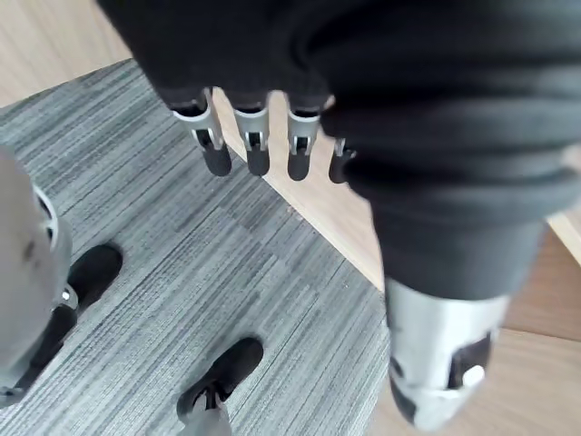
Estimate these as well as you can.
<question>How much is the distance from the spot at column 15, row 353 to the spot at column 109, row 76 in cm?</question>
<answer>60.8cm.</answer>
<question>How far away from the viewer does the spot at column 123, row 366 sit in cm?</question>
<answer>49.9cm.</answer>
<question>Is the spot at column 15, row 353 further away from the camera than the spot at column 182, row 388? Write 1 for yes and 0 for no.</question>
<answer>0</answer>
